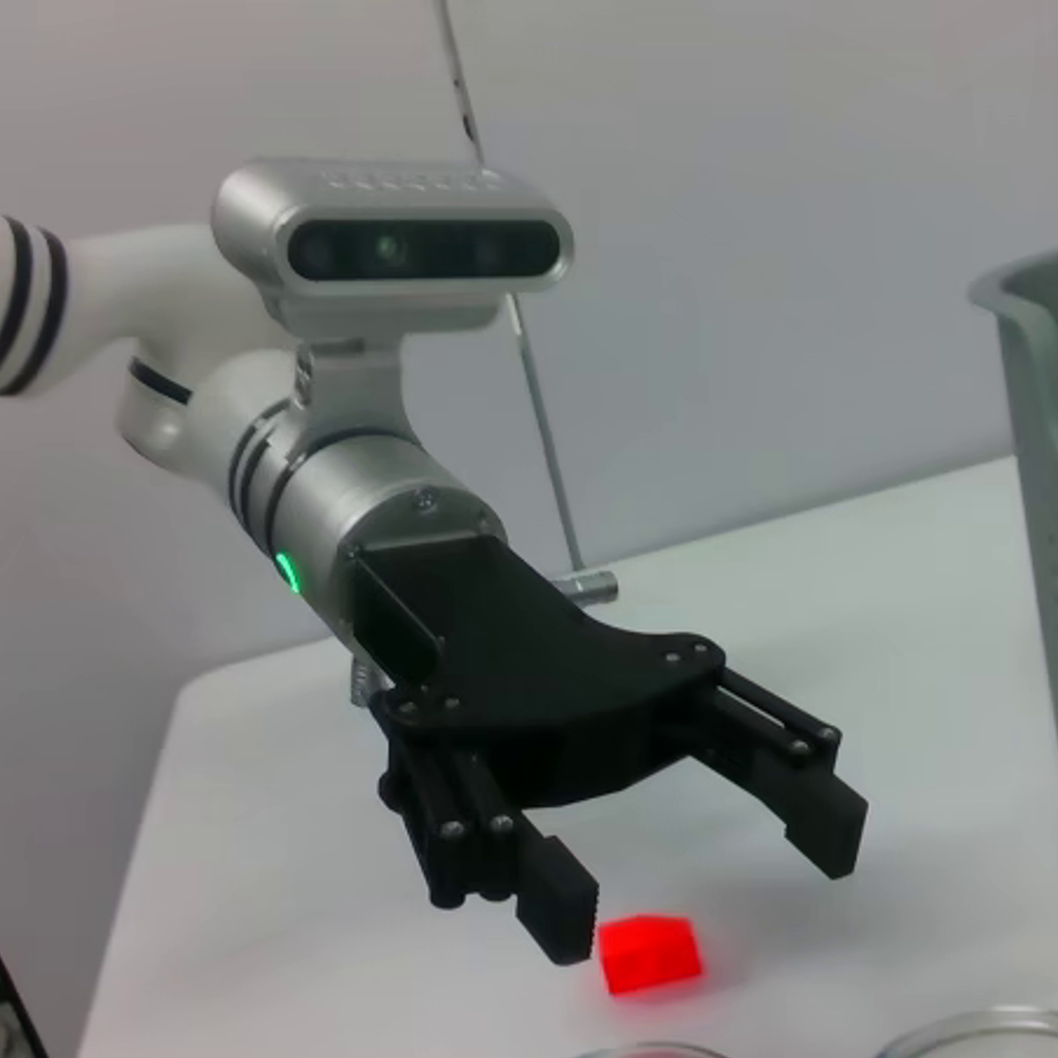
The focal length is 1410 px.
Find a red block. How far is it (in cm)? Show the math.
Pixel: (649, 951)
Edge pixels: (599, 961), (698, 944)
Span in the image = √((698 − 599)² + (961 − 944)²) = 100 px
True span ≈ 3.3 cm
Distance from the camera = focal length × true span ÷ span in the image = 1410 × 3.3 ÷ 100 = 46.5 cm
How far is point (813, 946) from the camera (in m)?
0.472
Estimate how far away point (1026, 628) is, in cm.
65.2
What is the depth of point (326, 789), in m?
0.657
